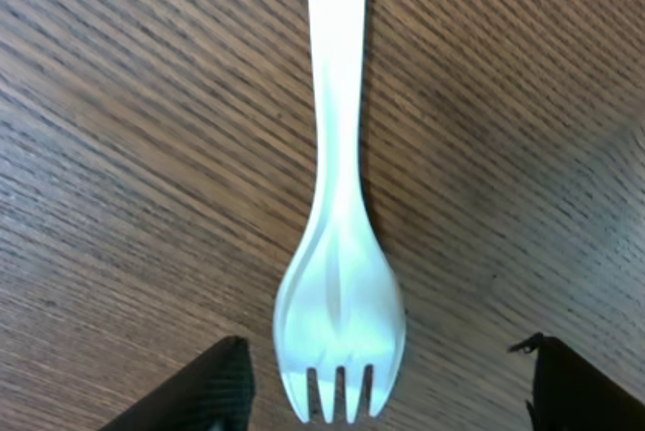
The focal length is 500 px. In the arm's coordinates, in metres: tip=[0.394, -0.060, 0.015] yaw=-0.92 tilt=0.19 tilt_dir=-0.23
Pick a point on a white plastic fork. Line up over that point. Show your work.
White plastic fork: pixel (338, 300)
Going straight down, the gripper lands at: (378, 299)
Error right in the image ~ -0.009 m
Error up in the image ~ 0.001 m
Image right, in the arm's axes = (cos(yaw), sin(yaw)) = (cos(-0.92), sin(-0.92)) = (0.606, -0.796)
Image up, in the arm's axes = (-sin(yaw), cos(yaw)) = (0.796, 0.606)
Move = error right * image right + error up * image up = -0.009 * (0.606, -0.796) + 0.001 * (0.796, 0.606) = (-0.005, 0.008) m
New position = tip + move = (0.394, -0.060) + (-0.005, 0.008) = (0.389, -0.052) m
Distance to move = sqrt((-0.005)**2 + 0.008**2) = 0.009 m
Already lined up (within 0.02 m)? 0.009 < 0.02, so yes
